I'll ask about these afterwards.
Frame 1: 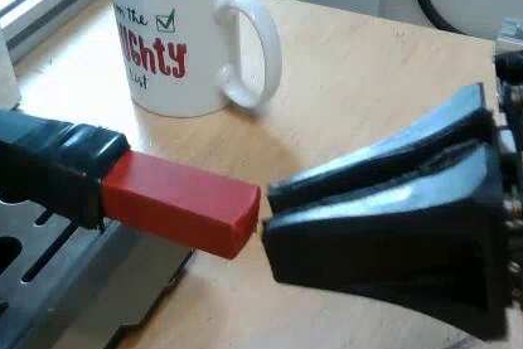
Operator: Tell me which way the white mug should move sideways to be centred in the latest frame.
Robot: right
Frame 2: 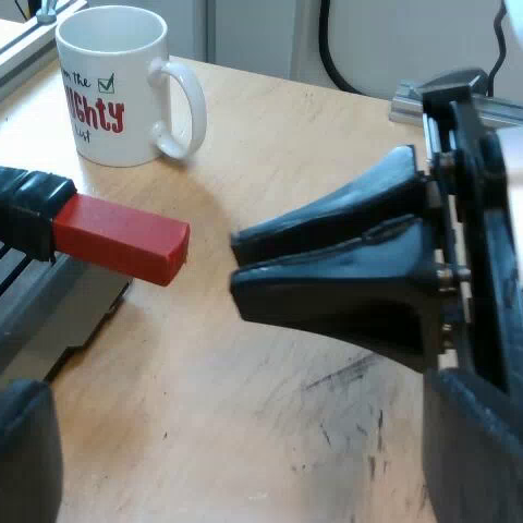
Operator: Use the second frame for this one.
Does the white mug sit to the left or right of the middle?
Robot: left
